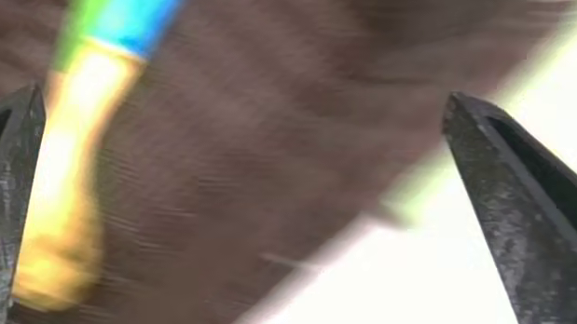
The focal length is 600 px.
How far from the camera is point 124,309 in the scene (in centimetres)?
24.9

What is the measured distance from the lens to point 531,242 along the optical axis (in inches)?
3.89

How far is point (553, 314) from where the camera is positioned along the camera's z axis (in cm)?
9.5

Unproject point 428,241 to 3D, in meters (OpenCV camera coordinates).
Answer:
(0.057, 0.033, 0.266)

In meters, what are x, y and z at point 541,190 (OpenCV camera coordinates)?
(0.038, 0.004, 0.099)

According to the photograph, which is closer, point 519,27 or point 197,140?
point 519,27

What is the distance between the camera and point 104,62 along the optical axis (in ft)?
0.858

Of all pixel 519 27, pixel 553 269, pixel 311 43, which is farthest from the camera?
pixel 311 43

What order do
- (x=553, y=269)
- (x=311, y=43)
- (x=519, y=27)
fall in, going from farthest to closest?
(x=311, y=43), (x=519, y=27), (x=553, y=269)

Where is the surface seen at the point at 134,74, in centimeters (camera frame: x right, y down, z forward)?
(-7.0, -4.0, 26.6)

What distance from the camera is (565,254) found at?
0.090m

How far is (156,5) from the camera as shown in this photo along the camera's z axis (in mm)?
264

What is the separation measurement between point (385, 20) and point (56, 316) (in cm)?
19.5

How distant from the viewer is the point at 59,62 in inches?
10.51

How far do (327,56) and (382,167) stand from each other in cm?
10.5

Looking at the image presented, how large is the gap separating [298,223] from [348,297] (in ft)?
0.343

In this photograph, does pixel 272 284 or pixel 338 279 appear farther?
pixel 338 279

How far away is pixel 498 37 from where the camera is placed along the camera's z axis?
0.545 ft

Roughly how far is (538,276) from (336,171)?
0.294ft

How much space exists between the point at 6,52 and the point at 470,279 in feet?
0.761

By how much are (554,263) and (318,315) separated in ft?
0.614

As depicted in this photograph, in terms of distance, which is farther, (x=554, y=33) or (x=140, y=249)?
(x=140, y=249)

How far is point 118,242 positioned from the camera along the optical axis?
26.6cm
